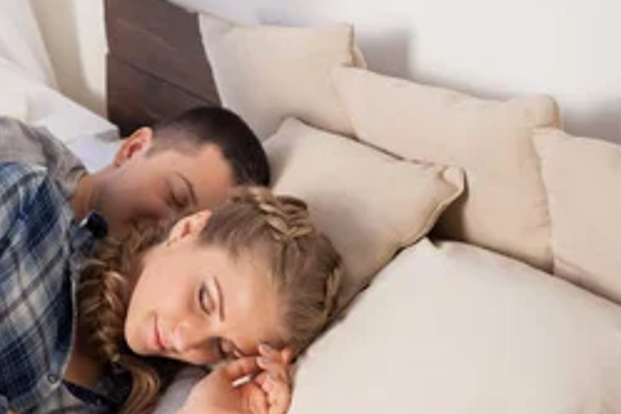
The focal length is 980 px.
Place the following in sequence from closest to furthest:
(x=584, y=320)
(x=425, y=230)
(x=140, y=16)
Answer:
1. (x=584, y=320)
2. (x=425, y=230)
3. (x=140, y=16)

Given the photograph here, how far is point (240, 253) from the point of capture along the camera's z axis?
4.19 ft

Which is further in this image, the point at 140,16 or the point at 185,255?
the point at 140,16

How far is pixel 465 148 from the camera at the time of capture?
1.40 m

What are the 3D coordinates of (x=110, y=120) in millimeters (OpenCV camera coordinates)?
(-492, -213, 2380)

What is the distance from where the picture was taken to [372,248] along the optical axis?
1401 mm

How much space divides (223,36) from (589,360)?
940 millimetres

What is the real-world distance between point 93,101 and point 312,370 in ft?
5.35

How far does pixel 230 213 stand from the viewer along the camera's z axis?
1.34m

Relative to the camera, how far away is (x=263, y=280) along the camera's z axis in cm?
126

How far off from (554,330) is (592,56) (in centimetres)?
42

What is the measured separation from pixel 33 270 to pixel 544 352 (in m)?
0.66

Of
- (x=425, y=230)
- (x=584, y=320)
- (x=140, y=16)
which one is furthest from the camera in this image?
(x=140, y=16)

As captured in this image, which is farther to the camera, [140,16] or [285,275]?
[140,16]

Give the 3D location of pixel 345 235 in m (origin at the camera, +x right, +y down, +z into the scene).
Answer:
(0.05, 0.04, 1.42)

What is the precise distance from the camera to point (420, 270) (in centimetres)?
131

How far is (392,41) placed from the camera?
5.45ft

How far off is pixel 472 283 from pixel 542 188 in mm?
188

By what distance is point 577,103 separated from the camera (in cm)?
142

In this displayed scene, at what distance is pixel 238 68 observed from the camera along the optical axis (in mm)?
1773

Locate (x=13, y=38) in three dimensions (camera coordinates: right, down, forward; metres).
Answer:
(-0.76, -0.44, 2.45)

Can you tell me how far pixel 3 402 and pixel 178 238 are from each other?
35cm
